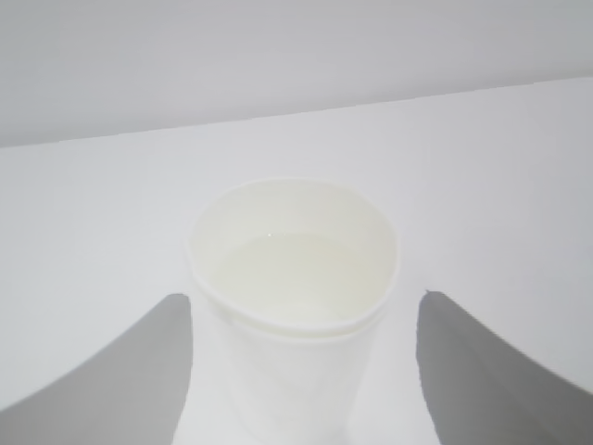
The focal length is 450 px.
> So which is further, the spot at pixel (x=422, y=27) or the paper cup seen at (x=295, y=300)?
spot at pixel (x=422, y=27)
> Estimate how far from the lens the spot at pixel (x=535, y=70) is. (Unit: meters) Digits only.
0.514
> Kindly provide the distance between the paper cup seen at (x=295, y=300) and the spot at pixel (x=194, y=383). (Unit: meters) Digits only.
0.062
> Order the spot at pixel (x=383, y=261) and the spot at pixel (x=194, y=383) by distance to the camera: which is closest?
spot at pixel (x=194, y=383)
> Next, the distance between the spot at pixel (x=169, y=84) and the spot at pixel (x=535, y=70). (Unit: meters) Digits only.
0.397
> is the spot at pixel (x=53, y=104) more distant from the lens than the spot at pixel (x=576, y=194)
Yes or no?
yes
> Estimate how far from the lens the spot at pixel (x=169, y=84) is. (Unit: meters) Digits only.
0.415
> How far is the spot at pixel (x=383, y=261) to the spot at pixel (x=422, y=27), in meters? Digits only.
0.284
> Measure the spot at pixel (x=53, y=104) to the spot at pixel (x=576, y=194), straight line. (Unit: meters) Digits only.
0.421
